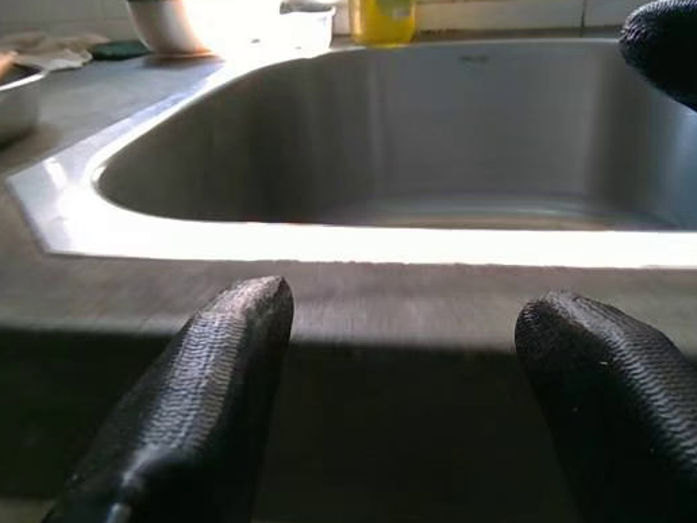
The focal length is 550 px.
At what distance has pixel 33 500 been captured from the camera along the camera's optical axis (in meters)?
0.203

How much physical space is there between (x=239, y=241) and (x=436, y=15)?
523 millimetres

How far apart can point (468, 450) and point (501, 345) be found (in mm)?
35

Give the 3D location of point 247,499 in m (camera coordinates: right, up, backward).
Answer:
(-0.013, -0.032, -0.074)

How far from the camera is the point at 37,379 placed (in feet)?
0.524

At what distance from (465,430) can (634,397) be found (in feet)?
0.255

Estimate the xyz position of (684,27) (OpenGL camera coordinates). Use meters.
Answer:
(0.084, 0.058, -0.132)

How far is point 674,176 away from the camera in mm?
506

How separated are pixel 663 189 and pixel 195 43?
0.492 meters

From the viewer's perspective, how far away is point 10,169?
0.282m

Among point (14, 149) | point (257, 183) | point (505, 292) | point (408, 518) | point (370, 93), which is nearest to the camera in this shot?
point (505, 292)

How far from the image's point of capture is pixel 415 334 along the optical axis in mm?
131

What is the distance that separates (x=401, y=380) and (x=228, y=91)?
37.9 cm

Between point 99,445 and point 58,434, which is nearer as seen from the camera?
point 99,445

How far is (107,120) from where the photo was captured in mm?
362

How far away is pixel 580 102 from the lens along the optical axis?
0.552 m

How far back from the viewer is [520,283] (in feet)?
0.483

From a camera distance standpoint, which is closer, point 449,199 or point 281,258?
point 281,258

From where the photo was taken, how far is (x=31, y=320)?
153mm

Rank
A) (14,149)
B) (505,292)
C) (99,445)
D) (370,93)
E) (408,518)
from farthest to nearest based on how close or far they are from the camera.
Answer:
(370,93) > (14,149) > (408,518) > (505,292) > (99,445)

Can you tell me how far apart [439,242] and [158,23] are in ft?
1.632

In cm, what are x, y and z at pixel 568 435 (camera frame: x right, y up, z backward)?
(3.3, -2.6, -8.2)

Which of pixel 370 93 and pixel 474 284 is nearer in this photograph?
pixel 474 284
